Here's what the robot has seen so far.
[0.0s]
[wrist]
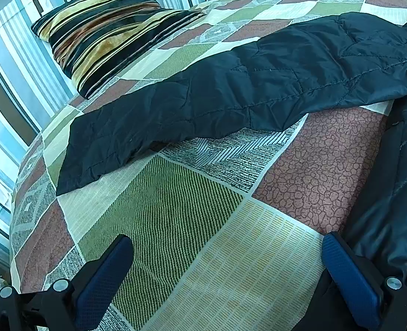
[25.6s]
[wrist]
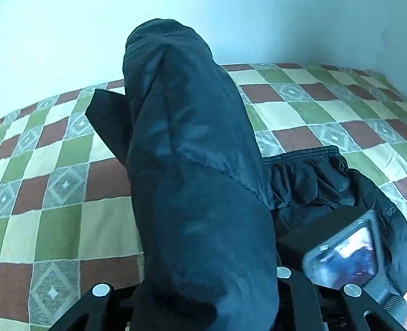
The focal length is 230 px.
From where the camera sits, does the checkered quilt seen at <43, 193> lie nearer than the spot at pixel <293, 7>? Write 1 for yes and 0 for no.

1

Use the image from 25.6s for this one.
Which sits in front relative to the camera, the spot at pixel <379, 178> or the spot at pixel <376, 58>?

The spot at pixel <379, 178>.

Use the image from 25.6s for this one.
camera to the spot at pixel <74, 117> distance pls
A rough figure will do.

21 inches.

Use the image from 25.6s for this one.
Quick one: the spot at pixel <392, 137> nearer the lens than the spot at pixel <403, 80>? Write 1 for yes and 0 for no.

1

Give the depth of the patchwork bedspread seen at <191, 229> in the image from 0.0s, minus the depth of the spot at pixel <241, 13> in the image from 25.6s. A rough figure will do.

-21 inches.

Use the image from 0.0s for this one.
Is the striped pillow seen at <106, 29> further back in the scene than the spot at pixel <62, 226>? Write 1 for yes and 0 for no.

1

